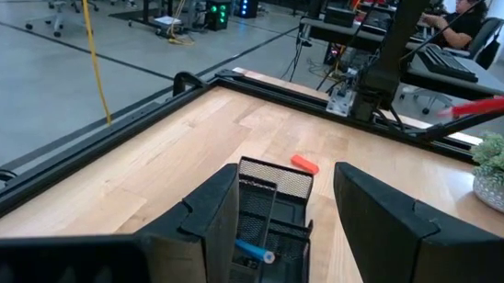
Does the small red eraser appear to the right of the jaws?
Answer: yes
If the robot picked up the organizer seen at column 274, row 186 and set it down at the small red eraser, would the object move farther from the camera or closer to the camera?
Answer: farther
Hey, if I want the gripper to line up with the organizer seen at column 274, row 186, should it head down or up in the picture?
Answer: down
